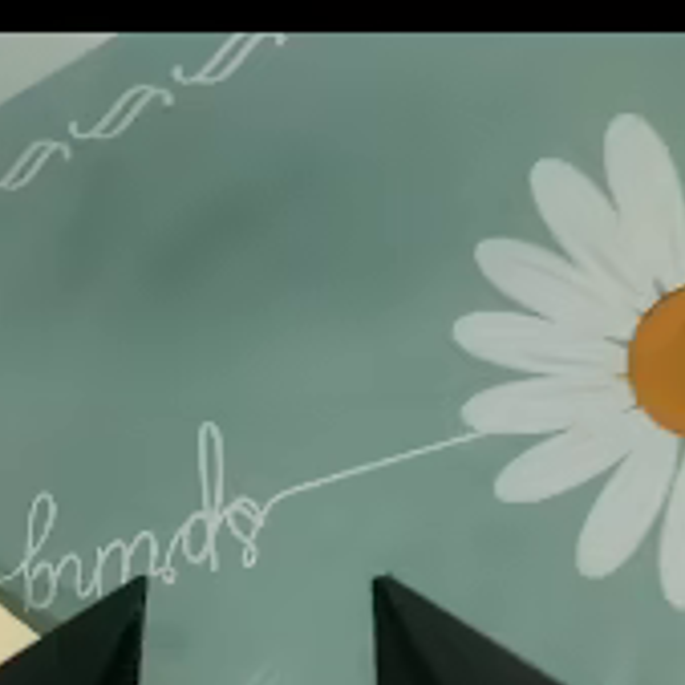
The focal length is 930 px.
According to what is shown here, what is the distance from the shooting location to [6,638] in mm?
298

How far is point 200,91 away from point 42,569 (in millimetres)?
157

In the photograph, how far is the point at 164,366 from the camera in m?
0.27

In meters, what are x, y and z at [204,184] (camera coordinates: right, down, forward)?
(-0.038, -0.043, 0.256)

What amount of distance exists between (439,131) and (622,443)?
88 millimetres

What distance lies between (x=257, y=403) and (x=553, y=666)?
105 millimetres

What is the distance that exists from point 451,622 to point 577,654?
89 millimetres

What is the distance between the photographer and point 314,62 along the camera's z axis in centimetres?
24.3

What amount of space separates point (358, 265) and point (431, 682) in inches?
4.74

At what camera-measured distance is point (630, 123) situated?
223 mm

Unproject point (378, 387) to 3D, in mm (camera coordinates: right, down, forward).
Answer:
(10, 12, 247)

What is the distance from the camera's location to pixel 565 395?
0.23 m

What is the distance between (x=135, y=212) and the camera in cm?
26.3

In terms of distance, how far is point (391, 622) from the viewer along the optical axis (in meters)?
0.17

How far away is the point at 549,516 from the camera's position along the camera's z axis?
23.8cm

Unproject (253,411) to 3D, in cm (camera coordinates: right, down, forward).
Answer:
(-2.5, 1.9, 26.0)

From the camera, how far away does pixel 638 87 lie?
222 mm

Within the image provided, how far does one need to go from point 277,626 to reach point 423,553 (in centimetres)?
5.2
